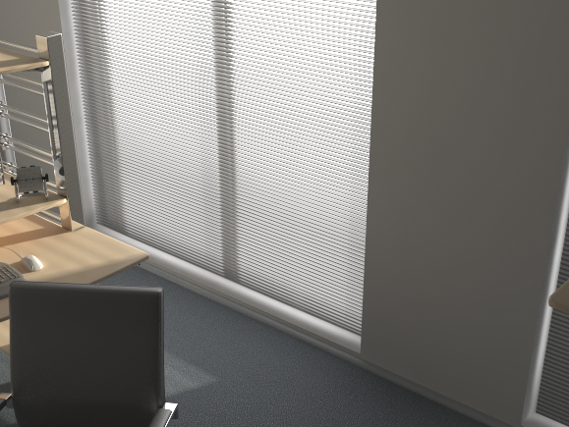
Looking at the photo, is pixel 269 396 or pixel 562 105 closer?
pixel 562 105

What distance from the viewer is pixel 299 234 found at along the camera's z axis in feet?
13.6

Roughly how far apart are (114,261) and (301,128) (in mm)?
1052

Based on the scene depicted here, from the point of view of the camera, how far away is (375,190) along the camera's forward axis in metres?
3.67

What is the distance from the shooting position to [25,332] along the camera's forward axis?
8.74 ft

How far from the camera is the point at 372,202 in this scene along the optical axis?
370 cm

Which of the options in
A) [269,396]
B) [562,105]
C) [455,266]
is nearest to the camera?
[562,105]

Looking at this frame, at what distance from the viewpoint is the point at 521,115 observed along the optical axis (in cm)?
314

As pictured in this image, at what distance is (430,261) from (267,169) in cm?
94

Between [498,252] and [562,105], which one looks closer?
[562,105]

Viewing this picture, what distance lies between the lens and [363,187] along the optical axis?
3.81 m

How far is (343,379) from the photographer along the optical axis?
3958mm

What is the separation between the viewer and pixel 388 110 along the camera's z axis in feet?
11.5

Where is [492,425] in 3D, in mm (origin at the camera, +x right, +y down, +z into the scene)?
(870, 888, 3651)

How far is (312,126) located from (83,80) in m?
1.61

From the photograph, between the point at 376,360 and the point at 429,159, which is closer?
the point at 429,159

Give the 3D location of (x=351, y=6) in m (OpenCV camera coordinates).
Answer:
(0.27, -0.83, 3.55)

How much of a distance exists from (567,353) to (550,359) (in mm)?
83

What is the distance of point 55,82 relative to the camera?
11.2 feet

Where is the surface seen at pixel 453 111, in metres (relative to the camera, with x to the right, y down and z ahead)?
(0.63, -0.38, 3.31)

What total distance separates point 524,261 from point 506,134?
1.61ft

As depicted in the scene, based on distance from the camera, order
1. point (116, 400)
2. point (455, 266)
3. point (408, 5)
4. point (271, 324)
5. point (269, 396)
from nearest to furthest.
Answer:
1. point (116, 400)
2. point (408, 5)
3. point (455, 266)
4. point (269, 396)
5. point (271, 324)

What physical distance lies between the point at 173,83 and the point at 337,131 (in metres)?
1.01
